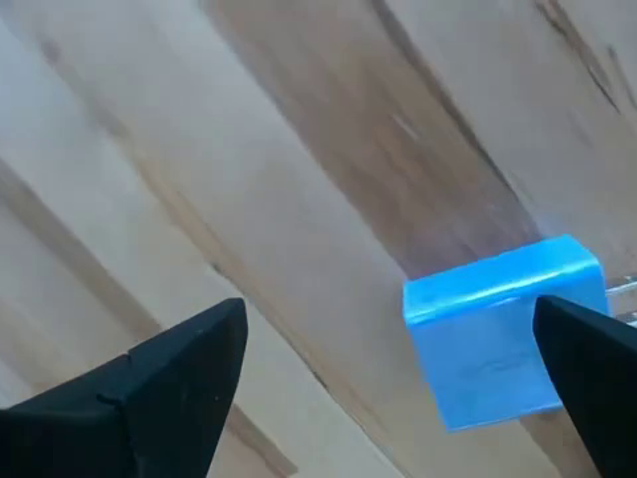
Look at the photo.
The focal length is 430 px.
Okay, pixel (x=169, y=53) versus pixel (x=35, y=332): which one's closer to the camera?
Pretty sure it's pixel (x=169, y=53).
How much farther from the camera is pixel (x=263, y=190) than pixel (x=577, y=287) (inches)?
Pixel (x=263, y=190) is 1.5 inches farther back.
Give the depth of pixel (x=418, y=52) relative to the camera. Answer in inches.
5.0 inches from the camera.
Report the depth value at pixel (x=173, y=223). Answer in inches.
It's 6.3 inches away.
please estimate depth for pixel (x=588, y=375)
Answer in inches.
Depth: 3.2 inches.
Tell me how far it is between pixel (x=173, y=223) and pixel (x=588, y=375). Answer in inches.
roughly 5.3 inches
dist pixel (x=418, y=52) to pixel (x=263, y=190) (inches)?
It comes to 2.6 inches.
